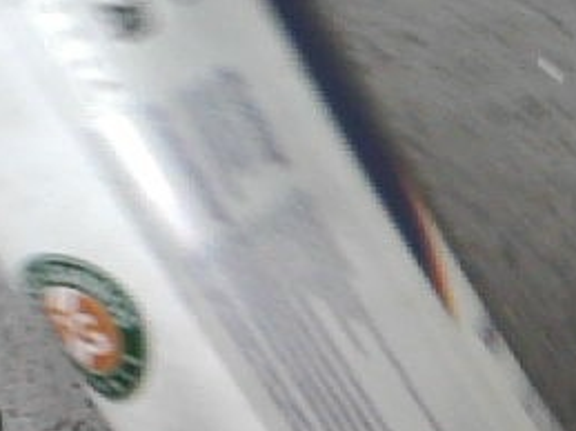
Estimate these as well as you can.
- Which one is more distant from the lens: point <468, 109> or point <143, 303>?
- Point <468, 109>.
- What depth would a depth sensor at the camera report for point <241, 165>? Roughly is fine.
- Approximately 185 millimeters.
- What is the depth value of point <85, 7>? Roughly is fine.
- Approximately 179 millimeters.
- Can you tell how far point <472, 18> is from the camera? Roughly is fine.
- Approximately 264 millimeters.
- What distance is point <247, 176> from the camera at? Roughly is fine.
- Approximately 185 millimeters.
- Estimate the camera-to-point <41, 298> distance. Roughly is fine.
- Approximately 199 millimeters.
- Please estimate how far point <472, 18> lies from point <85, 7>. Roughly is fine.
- Approximately 116 millimeters.
